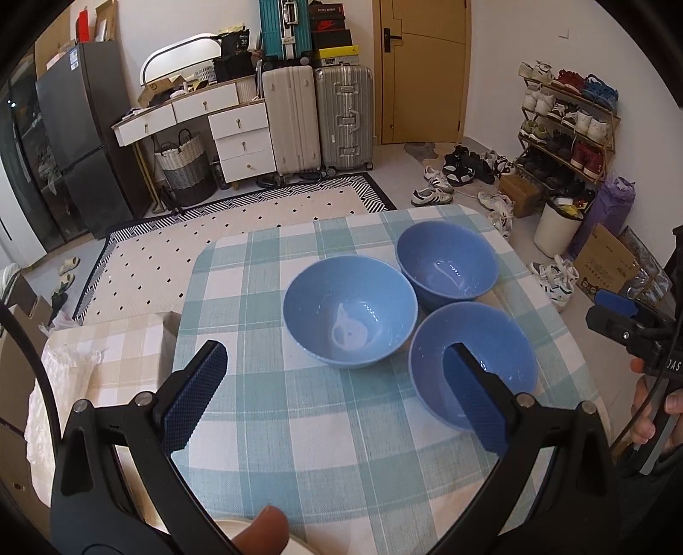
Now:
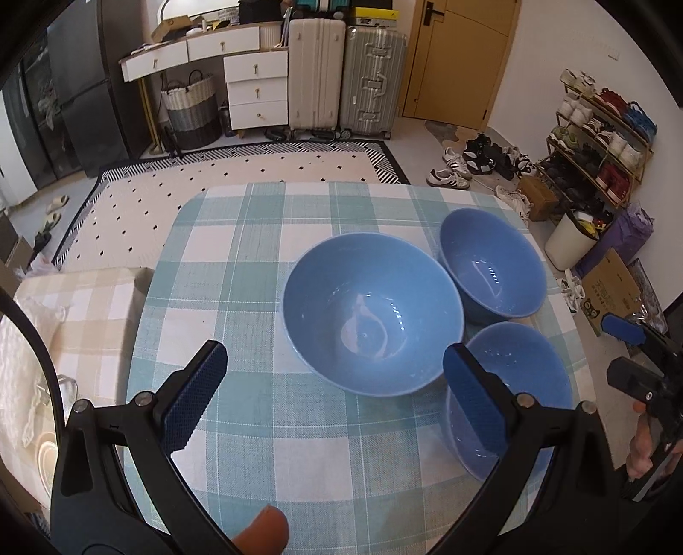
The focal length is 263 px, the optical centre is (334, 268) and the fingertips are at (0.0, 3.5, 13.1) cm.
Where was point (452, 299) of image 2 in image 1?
[410, 295]
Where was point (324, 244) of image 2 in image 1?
[308, 268]
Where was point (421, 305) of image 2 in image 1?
[389, 303]
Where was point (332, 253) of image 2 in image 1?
[316, 274]
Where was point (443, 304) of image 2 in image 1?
[404, 300]
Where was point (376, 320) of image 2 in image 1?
[357, 321]
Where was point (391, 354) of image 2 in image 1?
[371, 341]
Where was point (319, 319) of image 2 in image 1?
[312, 323]
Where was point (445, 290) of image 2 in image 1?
[404, 290]
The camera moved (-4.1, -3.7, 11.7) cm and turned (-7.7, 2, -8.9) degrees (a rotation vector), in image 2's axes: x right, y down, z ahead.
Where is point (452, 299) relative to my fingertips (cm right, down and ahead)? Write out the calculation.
Match in image 1: (410, 295)
Lens distortion: too large to triangulate
Depth by eye: about 29.5 cm
Right of the camera: about 14.3 cm
Down from the camera: about 3.8 cm
Offset = (right, down, depth) - fingertips = (14.3, 3.8, 29.5) - (0.0, 3.5, 13.1) = (14.3, 0.3, 16.4) cm
Would closing now pinch that exact spot? no
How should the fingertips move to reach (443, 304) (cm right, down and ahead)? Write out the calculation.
Match in image 1: (404, 300)
Lens distortion: too large to triangulate
Depth by eye: about 30.6 cm
Right of the camera: about 13.5 cm
Down from the camera: about 4.5 cm
Offset = (right, down, depth) - fingertips = (13.5, 4.5, 30.6) - (0.0, 3.5, 13.1) = (13.5, 1.0, 17.5) cm
Would closing now pinch that exact spot? no
